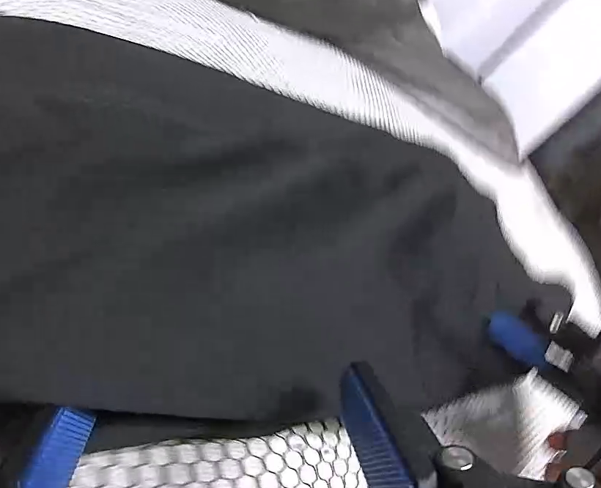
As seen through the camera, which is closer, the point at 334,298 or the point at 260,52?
the point at 334,298

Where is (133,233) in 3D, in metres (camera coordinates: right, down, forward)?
(-0.077, -0.005, 0.197)

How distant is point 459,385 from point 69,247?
253 mm

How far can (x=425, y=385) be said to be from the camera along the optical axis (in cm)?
26.8

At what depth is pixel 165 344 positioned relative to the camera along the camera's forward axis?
0.179m

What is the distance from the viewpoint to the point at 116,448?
0.156 m

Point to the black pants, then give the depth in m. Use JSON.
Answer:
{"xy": [58, 215], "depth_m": 0.176}

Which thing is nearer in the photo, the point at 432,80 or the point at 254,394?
the point at 254,394

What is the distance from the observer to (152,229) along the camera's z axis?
20.5cm

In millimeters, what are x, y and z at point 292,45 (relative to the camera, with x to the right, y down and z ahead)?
(-3, -262, 553)

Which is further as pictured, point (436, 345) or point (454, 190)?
point (454, 190)

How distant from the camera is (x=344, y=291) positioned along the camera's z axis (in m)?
0.271

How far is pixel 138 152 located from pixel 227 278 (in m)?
0.083

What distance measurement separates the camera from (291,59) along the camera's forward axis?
0.522 meters

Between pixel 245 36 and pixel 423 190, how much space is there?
0.905 ft

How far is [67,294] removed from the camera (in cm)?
15.9

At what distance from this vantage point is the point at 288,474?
205mm

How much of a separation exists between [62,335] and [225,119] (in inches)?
7.34
